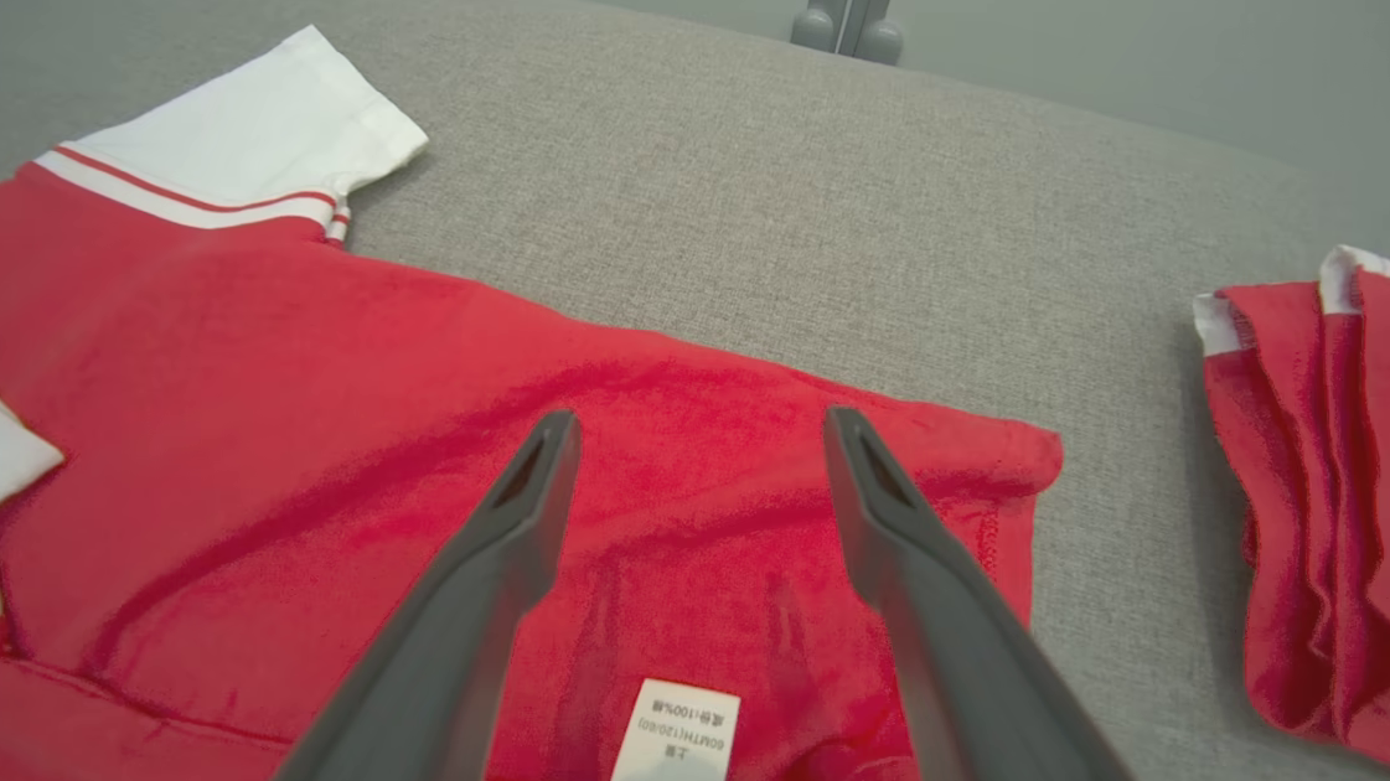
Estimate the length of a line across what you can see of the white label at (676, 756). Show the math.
True size ~ 2.5 cm
Edges: (622, 745), (726, 768)
Size in pixels = sqrt((726 - 622)**2 + (768 - 745)**2) = 107 px
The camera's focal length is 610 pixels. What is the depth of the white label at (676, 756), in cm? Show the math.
Depth = focal length * true size / size in pixels = 610 * 2.5 / 107 = 14.3 cm
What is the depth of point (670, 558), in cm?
17.6
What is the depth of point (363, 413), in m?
0.189
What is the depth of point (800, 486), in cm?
18.1
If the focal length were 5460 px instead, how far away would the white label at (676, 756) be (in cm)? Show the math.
Depth = focal length * true size / size in pixels = 5460 * 2.5 / 107 = 127.6 cm
